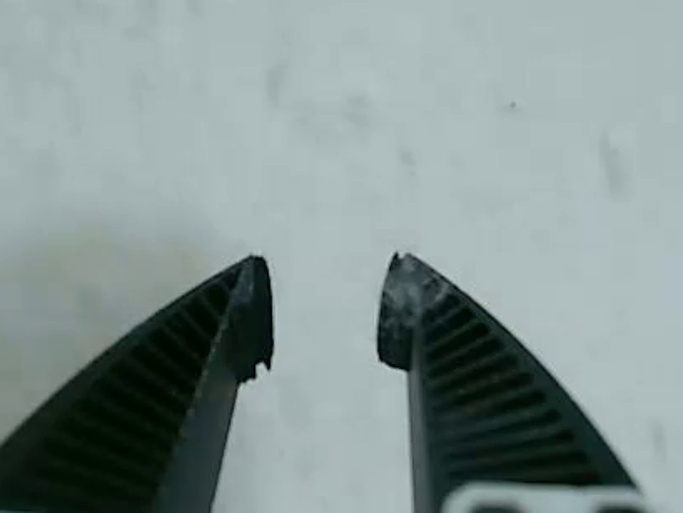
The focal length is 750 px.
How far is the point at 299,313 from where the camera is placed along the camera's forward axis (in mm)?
180

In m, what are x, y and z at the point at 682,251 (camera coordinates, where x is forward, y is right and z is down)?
(0.215, 0.096, -0.002)

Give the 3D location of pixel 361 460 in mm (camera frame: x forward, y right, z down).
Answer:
(180, 5, 47)

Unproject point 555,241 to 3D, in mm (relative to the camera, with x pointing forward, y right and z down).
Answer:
(201, 57, -4)

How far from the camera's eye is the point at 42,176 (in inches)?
6.58

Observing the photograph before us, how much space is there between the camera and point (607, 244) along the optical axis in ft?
0.678

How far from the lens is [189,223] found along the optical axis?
17.2cm

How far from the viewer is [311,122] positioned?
0.187 meters

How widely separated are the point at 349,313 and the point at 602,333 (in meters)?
0.070

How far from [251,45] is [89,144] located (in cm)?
4.7

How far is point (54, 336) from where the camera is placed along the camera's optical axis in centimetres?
16.3

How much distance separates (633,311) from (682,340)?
0.054ft

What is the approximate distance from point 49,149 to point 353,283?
0.077m

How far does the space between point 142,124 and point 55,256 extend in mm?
36

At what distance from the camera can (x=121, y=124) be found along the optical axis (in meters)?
0.174

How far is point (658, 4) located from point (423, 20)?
7.8 cm

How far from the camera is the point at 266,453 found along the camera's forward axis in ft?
0.569

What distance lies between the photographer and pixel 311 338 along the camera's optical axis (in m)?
0.180
